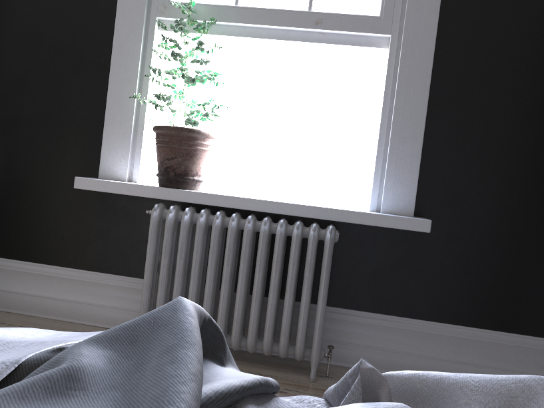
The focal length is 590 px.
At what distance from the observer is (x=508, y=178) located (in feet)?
11.0

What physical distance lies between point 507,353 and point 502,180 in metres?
0.96

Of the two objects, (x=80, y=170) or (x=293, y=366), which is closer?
(x=293, y=366)

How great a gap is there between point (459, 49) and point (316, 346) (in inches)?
72.2

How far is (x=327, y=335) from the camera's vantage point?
3470 millimetres

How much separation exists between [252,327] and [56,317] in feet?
4.38

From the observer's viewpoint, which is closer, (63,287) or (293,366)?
(293,366)

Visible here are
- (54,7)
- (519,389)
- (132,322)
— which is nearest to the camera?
(519,389)

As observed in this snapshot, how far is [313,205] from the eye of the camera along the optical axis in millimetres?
3269

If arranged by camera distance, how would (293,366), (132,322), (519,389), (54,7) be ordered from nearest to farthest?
1. (519,389)
2. (132,322)
3. (293,366)
4. (54,7)

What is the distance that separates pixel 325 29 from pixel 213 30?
66 cm

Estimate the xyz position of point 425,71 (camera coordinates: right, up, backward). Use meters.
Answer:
(0.84, 0.72, -3.26)

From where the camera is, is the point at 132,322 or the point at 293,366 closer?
the point at 132,322

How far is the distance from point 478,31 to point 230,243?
5.99ft

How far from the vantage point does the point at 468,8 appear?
3358mm

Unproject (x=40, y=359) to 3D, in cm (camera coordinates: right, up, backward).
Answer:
(-32, -21, -80)

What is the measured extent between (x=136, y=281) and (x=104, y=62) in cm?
136

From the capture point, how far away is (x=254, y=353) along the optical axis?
137 inches

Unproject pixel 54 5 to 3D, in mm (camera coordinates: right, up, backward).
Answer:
(-1360, 1244, -3633)

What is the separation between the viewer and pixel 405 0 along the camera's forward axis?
3.31m

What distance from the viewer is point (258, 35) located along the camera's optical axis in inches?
135

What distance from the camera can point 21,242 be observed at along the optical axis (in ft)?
12.1

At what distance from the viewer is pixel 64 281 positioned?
365 centimetres
